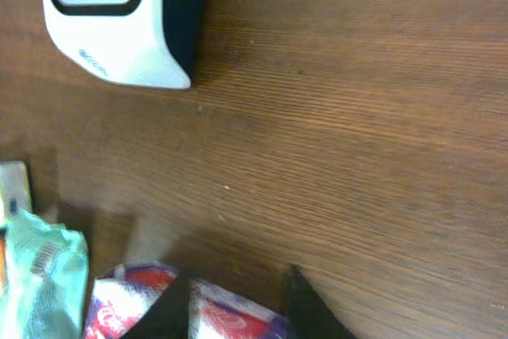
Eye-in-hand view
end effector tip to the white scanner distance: 14.9 centimetres
